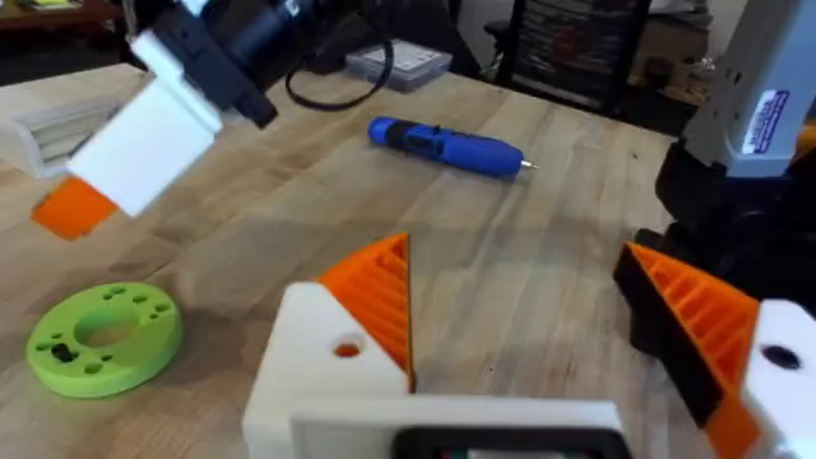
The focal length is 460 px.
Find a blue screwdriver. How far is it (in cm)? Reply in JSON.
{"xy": [482, 154], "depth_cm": 59.0}
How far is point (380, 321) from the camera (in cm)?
12.3
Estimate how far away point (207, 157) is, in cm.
55.1
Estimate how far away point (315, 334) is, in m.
0.116
